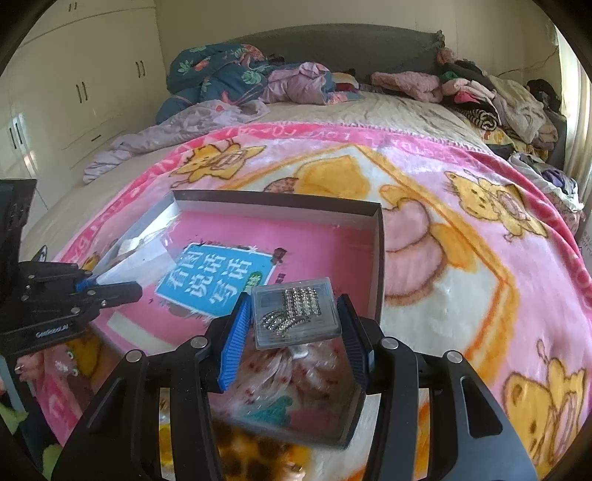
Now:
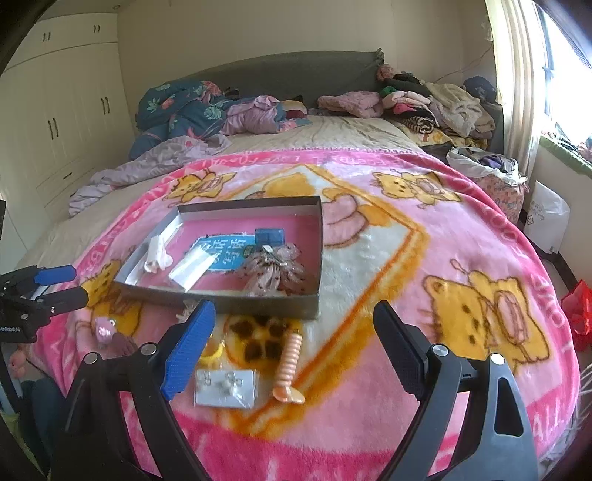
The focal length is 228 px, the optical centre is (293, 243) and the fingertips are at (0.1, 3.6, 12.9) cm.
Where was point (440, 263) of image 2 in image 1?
[526, 349]
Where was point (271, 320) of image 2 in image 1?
[262, 434]
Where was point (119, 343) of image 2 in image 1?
[74, 387]
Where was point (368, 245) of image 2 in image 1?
[445, 307]
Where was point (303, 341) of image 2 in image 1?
[305, 476]
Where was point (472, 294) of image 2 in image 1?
[546, 401]
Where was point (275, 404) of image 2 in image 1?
out of view
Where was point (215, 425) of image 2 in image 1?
out of view
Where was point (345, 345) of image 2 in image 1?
out of view
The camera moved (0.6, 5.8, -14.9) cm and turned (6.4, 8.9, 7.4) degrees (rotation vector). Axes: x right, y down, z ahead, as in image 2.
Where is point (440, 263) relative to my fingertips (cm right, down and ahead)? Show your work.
Match in image 1: (526, 349)
Lens distortion: too large to triangulate
Estimated depth ≈ 28.3 cm
Right of the camera ≈ 21.4 cm
Down from the camera ≈ 3.1 cm
From the fingertips = (right, down, depth) - fingertips = (21.4, 3.1, 28.3) - (0.1, 3.6, 12.9) = (21.3, -0.5, 15.4) cm
Between the fingers? no
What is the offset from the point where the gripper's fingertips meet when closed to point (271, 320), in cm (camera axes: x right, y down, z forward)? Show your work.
Match in image 1: (262, 434)
Lens distortion: too large to triangulate
Estimated depth ≈ 24.8 cm
Right of the camera ≈ -2.6 cm
Down from the camera ≈ 8.8 cm
From the fingertips = (right, down, depth) - fingertips = (-2.6, 8.8, 24.8) - (0.1, 3.6, 12.9) = (-2.7, 5.2, 11.9) cm
Between the fingers? no
